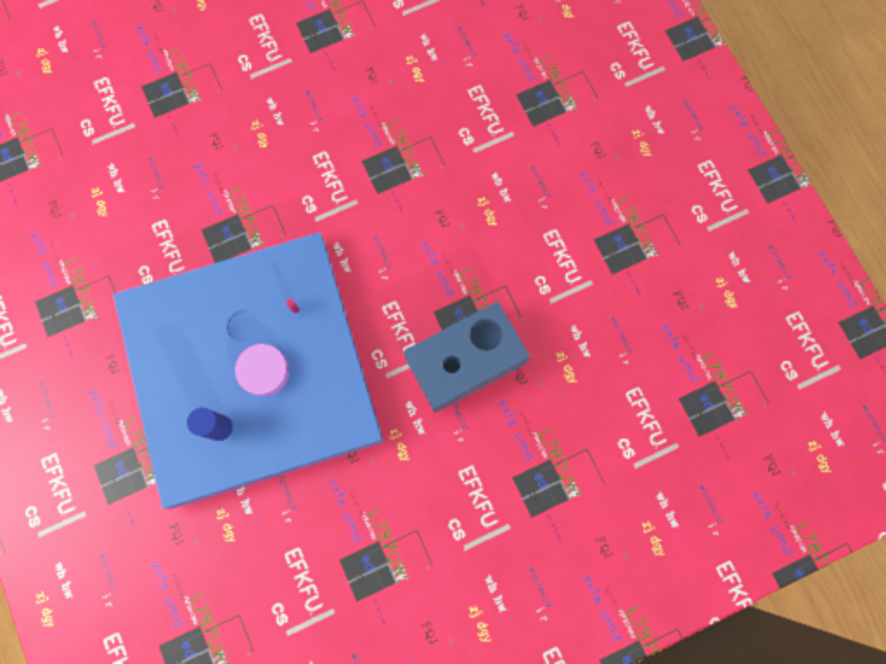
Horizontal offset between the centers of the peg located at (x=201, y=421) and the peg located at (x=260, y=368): 0.06 m
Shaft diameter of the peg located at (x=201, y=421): 0.02 m
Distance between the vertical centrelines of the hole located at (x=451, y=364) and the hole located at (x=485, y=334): 0.04 m
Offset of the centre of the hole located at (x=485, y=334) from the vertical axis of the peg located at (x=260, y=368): 0.19 m
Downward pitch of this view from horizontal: 77 degrees
